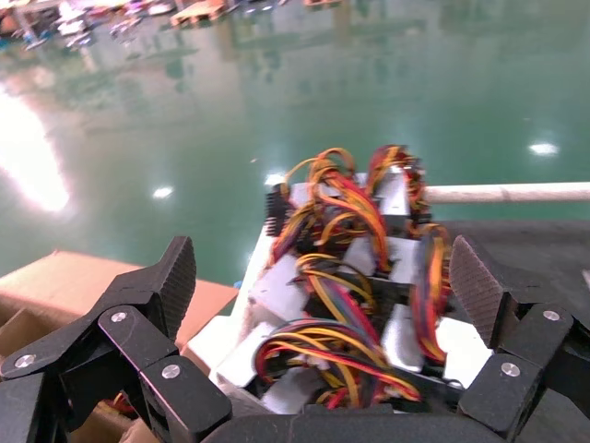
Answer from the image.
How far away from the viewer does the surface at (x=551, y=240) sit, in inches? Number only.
23.0
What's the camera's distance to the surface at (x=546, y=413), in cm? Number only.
40.8
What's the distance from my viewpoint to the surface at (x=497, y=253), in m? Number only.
0.581
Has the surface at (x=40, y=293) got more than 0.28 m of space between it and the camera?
yes
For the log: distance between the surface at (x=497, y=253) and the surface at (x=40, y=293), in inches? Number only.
26.4
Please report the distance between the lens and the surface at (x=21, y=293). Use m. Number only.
0.592
